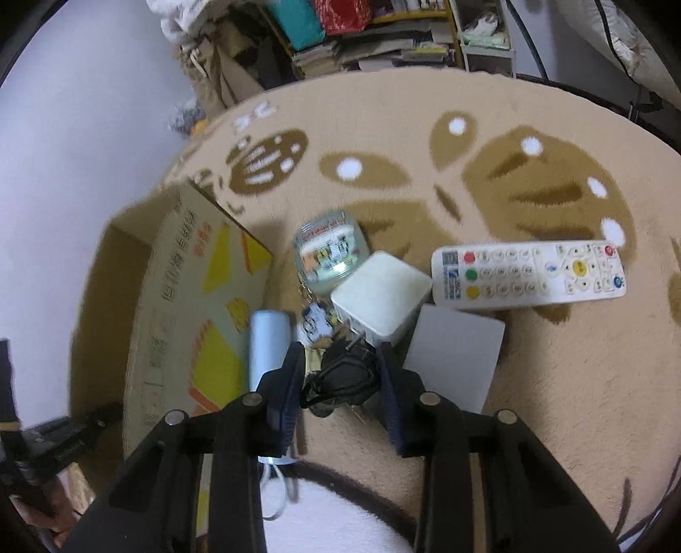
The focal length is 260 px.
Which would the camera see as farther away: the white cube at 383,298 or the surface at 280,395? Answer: white cube at 383,298
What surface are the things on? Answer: They are on a soft beige fabric with a brown and white pattern.
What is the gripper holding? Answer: A dark, black object
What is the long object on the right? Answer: It is a white remote control with colored buttons.
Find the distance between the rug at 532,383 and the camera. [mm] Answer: 117
